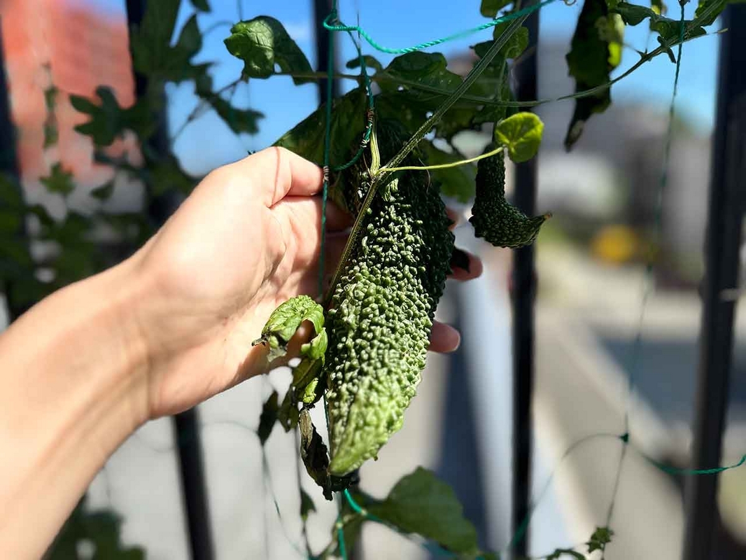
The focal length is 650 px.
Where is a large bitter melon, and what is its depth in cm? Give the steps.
Pixel: (383, 307)
Edge pixels: (354, 468), (404, 134)
Apparent size = sqrt((404 - 354)**2 + (468 - 134)**2) = 338 px
Physical size ~ 15.4 cm
Depth = focal length * physical size / apparent size = 650 * 15.4 / 338 = 29.6 cm
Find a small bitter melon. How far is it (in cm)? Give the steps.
Pixel: (499, 209)
Edge pixels: (480, 160), (516, 247)
Apparent size = sqrt((516 - 480)**2 + (247 - 160)**2) = 94 px
Physical size ~ 4.7 cm
Depth = focal length * physical size / apparent size = 650 * 4.7 / 94 = 32.5 cm
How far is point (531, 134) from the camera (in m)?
0.277
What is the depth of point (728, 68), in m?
0.444
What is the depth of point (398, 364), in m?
0.281
